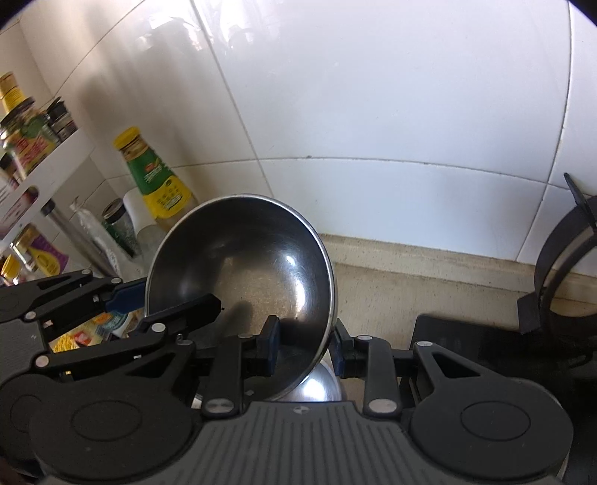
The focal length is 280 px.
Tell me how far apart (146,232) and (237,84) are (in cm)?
29.3

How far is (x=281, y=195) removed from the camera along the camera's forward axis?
0.34 metres

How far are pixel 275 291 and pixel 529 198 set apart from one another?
0.832 ft

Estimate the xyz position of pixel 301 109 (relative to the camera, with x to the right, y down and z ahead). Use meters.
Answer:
(0.001, -0.140, 0.238)

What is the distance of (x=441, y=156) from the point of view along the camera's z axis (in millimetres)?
218

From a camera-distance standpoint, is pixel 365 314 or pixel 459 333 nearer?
pixel 459 333

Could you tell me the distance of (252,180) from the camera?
1.124 feet

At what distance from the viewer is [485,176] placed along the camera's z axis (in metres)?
0.21

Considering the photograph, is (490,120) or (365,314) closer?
(490,120)

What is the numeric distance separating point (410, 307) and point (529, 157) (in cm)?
21.9

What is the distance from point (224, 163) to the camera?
33.6 centimetres

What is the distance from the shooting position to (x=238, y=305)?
157mm

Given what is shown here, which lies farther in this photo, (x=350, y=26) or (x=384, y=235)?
(x=384, y=235)

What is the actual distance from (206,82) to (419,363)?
0.30 m

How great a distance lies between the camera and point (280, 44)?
0.19 metres

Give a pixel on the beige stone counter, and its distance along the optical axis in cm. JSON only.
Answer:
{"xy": [403, 284], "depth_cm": 34.0}

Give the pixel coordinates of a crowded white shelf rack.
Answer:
(44, 175)

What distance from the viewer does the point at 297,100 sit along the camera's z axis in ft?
0.76

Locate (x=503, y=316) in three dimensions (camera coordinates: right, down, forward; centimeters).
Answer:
(24.6, 7.2, 26.7)
